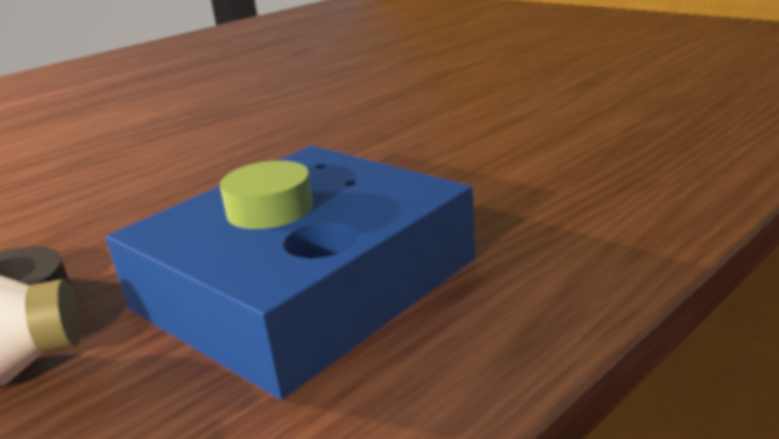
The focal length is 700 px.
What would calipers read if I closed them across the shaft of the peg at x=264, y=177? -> 4.3 cm.
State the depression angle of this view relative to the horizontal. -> 26 degrees.
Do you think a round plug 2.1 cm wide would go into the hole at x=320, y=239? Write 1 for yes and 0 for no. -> 1
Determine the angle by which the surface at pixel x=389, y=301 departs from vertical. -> 0 degrees.
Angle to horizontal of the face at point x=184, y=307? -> 90 degrees.
